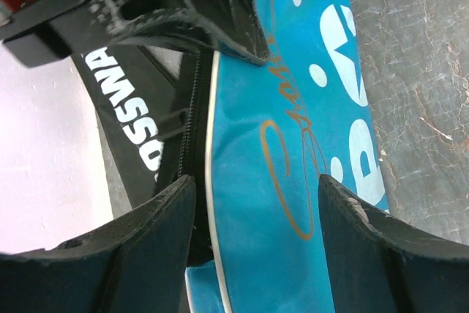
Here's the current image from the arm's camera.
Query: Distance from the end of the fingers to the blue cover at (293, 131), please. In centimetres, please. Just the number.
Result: 5
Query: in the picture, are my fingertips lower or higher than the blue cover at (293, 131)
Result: lower
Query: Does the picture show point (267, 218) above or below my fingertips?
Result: below
